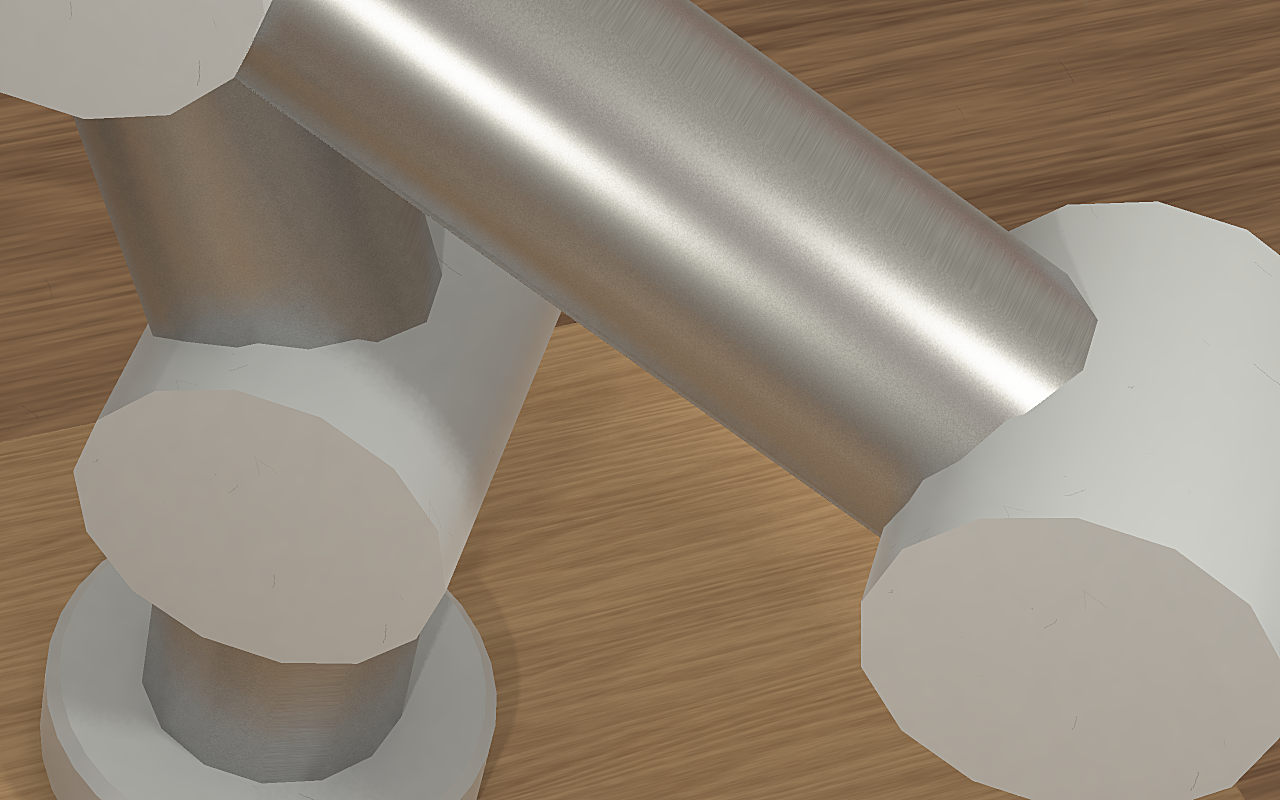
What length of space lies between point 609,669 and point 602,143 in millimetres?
359

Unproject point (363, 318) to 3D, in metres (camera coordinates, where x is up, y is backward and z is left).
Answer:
(0.022, -0.983, 0.074)

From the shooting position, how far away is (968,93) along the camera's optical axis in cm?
259.7

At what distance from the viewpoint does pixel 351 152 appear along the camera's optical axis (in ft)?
2.986

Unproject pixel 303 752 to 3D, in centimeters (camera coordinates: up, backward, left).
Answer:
(-10.6, -110.6, 10.2)

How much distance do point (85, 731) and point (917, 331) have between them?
34.3cm

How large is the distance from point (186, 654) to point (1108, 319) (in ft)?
1.048

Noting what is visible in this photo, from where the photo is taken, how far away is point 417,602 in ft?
3.304

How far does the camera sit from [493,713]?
115.2 centimetres

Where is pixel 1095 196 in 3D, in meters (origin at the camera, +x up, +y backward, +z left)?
(0.142, -2.549, -0.317)

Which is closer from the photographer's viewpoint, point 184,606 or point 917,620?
point 917,620

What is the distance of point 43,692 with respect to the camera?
44.81 inches

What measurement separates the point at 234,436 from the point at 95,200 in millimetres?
1421

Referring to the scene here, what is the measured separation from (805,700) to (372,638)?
0.238 meters

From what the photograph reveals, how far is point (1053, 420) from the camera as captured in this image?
2.935 ft

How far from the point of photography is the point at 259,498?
0.994m

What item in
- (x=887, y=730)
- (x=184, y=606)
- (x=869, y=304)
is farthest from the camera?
(x=887, y=730)

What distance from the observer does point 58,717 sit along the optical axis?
1119 mm

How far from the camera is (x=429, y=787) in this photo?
3.689ft

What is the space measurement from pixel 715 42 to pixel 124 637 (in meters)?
0.337

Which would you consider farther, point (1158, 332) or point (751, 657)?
point (751, 657)

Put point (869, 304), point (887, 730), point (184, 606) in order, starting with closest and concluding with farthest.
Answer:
point (869, 304)
point (184, 606)
point (887, 730)

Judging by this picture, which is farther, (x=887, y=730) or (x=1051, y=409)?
(x=887, y=730)
